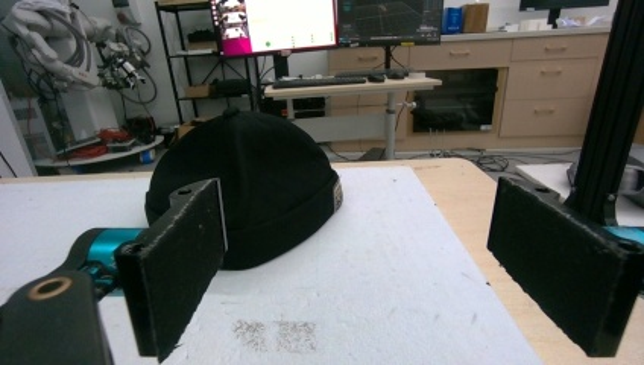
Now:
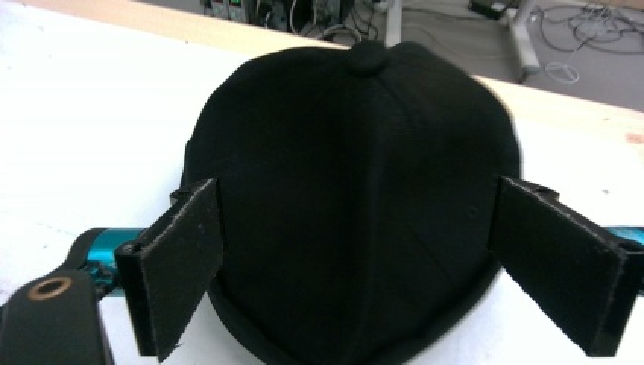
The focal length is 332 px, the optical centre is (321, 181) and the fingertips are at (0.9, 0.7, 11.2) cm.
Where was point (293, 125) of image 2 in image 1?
[206, 146]
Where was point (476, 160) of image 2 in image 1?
[295, 151]
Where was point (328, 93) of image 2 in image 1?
[218, 126]
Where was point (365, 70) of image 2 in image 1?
[230, 113]
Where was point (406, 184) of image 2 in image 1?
[261, 157]
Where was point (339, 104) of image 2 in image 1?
[223, 128]
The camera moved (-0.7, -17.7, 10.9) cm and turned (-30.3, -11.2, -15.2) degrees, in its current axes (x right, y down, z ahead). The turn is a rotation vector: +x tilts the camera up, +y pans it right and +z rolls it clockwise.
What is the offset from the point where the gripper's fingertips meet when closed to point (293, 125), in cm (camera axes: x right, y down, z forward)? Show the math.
Match in image 1: (206, 146)
Lens distortion: small
Without the rotation = (206, 146) rotated by (30.3, 11.2, 15.2) degrees = (299, -83)
Parallax in y = -83 - 125 = -208 px
Pixels from centre = -83 - 181 = -264 px
Depth = (focal length × move down - pixels from centre × move ahead) / parallax = (332 × (-17.7) - (-264) × 10.9) / (-208) = (-5876.4 - (-2877.6)) / (-208) = -2998.8 / (-208) = 14.4 cm
Right of the camera = (x - centre x) × depth / focal length = (293 - 321) × 14.4 / 332 = -1.2 cm
Down from the camera = (y - centre y) × depth / focal length = (125 - 181) × 14.4 / 332 = -2.4 cm
Offset = (right, down, depth) - fingertips = (-1.2, -2.4, 14.4) - (0.9, 0.7, 11.2) = (-2.1, -3.1, 3.2) cm
Is that point where the fingertips would close? no
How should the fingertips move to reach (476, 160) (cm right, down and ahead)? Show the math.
Match in image 1: (295, 151)
Lens distortion: small
Without the rotation = (295, 151) rotated by (30.3, 11.2, 15.2) degrees = (401, -53)
Parallax in y = -53 - 160 = -213 px
Pixels from centre = -53 - 181 = -234 px
Depth = (focal length × move down - pixels from centre × move ahead) / parallax = (332 × (-17.7) - (-234) × 10.9) / (-213) = (-5876.4 - (-2550.6)) / (-213) = -3325.8 / (-213) = 15.6 cm
Right of the camera = (x - centre x) × depth / focal length = (476 - 321) × 15.6 / 332 = 7.3 cm
Down from the camera = (y - centre y) × depth / focal length = (160 - 181) × 15.6 / 332 = -1.0 cm
Offset = (right, down, depth) - fingertips = (7.3, -1.0, 15.6) - (0.9, 0.7, 11.2) = (6.4, -1.7, 4.4) cm
Is that point where the fingertips would close? no
